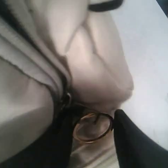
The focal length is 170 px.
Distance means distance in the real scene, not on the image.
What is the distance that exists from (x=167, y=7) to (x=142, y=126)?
0.666 meters

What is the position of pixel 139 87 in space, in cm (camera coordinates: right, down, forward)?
(11.1, 0.7, 34.0)

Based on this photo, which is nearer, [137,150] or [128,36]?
[137,150]

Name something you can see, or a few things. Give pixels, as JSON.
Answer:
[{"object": "brass-coloured ring", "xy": [81, 138]}]

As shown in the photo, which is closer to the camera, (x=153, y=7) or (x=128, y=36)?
(x=128, y=36)

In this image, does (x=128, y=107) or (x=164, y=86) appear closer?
(x=128, y=107)

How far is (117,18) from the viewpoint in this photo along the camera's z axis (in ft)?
1.180

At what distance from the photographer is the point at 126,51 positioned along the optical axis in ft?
1.144

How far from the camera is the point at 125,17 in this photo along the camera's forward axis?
0.377 metres

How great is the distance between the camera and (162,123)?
348mm

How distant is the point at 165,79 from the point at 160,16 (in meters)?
0.187

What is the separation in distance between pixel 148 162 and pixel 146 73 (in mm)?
327

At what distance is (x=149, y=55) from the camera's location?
15.25 inches

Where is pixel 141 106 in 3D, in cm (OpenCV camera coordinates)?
(10.9, 4.4, 32.7)

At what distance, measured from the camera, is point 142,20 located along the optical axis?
0.410 meters

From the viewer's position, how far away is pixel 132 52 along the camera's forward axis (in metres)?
0.357

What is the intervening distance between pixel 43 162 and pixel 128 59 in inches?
12.21

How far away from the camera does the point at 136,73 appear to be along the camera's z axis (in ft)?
1.133
